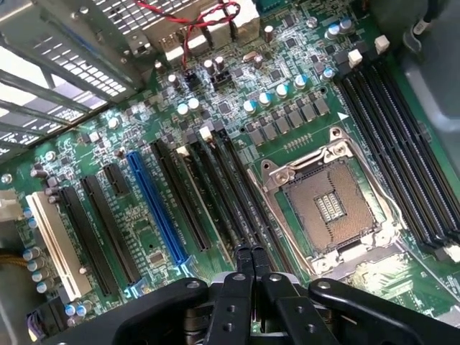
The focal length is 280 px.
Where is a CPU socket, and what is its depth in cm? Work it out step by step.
Pixel: (330, 205)
Endpoints: (305, 155), (359, 255)
Span in pixels = sqrt((359 - 305)^2 + (255 - 155)^2) = 114 px
Real span ≈ 8.0 cm
Depth = focal length * real span / span in pixels = 280 * 8.0 / 114 = 19.6 cm
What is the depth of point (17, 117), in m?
0.182
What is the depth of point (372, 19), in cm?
20.8
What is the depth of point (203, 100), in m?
0.216
